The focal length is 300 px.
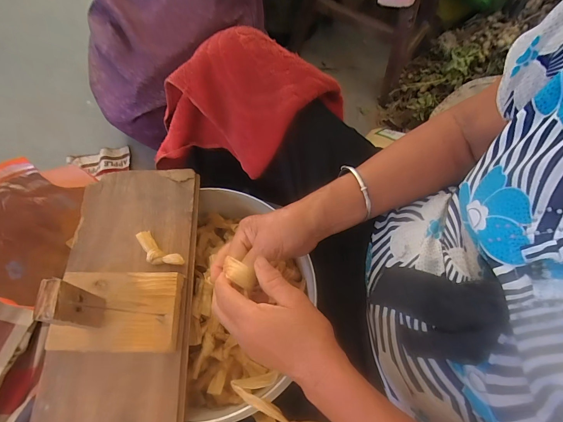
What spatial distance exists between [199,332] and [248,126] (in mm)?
272

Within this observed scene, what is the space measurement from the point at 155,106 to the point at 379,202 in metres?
0.431

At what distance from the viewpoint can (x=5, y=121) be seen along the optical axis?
833 mm

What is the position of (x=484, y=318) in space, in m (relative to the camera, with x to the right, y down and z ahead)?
(0.134, 0.072, 0.204)

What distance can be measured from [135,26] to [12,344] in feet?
2.093

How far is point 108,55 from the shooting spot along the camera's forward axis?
21.77 inches

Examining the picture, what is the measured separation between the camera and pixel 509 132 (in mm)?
242

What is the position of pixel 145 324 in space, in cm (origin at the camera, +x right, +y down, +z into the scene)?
(-15.4, 12.8, 32.7)

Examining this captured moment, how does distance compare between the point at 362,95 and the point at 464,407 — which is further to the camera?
the point at 362,95

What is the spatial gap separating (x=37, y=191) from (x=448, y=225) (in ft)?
2.030

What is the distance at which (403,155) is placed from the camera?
0.347 m

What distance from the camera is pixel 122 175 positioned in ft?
1.381

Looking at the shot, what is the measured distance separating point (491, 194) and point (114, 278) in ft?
1.275

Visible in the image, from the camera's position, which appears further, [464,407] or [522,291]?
[464,407]

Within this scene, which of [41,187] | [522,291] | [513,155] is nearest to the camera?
[522,291]

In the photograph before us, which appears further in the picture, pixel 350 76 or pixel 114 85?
pixel 350 76

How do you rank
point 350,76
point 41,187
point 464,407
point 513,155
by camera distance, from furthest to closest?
point 350,76
point 41,187
point 464,407
point 513,155

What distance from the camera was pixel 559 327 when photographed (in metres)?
0.184

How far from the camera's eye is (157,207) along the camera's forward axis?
0.411 meters

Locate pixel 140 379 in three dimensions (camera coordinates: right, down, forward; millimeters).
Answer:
(-158, 189, 321)

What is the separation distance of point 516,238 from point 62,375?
448mm

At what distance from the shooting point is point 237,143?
0.408m

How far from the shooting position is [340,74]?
1015 millimetres
